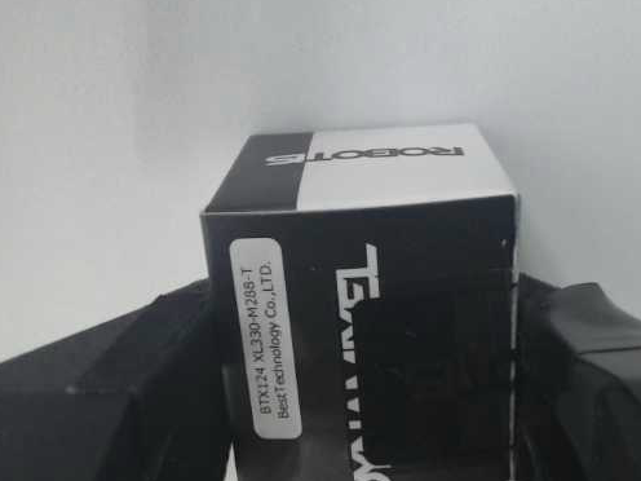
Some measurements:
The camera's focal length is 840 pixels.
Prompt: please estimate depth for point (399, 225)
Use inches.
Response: 4.9 in

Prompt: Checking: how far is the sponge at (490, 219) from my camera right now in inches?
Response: Not visible

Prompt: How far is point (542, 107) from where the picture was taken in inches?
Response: 6.8 in

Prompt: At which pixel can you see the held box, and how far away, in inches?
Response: (370, 339), 5.2 in

